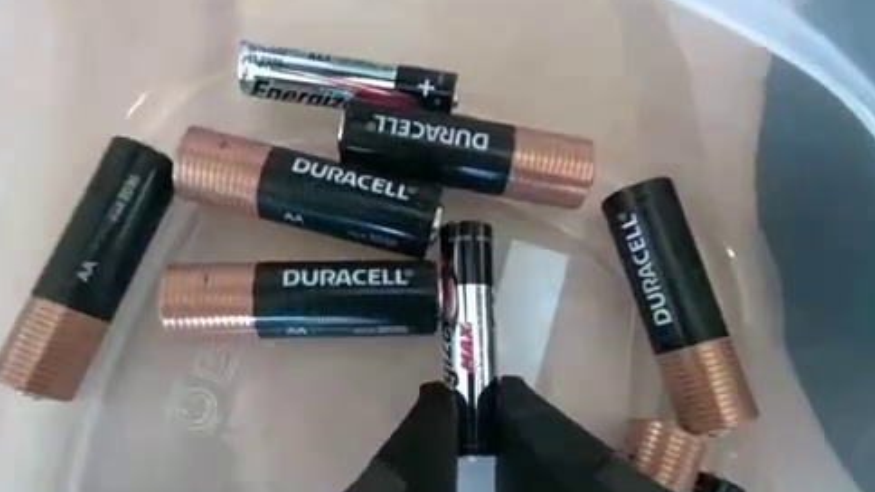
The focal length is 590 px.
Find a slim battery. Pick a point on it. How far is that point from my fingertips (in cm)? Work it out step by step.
Where the fingertips would meet: at (473, 417), depth ≈ 10.9 cm
Slim battery: at (252, 178), depth ≈ 10.2 cm
Ahead = object depth - fingertip depth = 10.2 - 10.9 = -0.7 cm
Right of the fingertips ≈ -3.9 cm
Down from the fingertips ≈ -4.3 cm
Distance = sqrt(ahead^2 + right^2 + down^2) = sqrt((-0.7)^2 + (-3.9)^2 + (-4.3)^2) = 5.8 cm
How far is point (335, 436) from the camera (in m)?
0.11
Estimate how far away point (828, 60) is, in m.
0.12
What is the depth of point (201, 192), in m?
0.10
